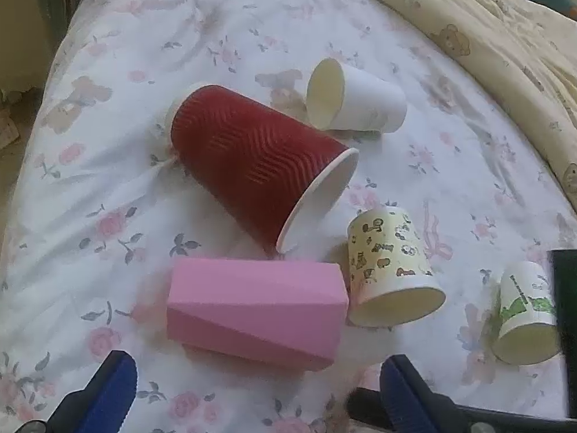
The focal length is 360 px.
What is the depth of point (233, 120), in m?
0.219
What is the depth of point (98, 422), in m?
0.084
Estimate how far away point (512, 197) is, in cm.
35.7
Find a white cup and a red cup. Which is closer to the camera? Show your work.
White cup: at (346, 98), depth ≈ 26.7 cm
Red cup: at (276, 171), depth ≈ 20.4 cm
Compare the depths: 20.4 < 26.7
Closer to the camera: red cup
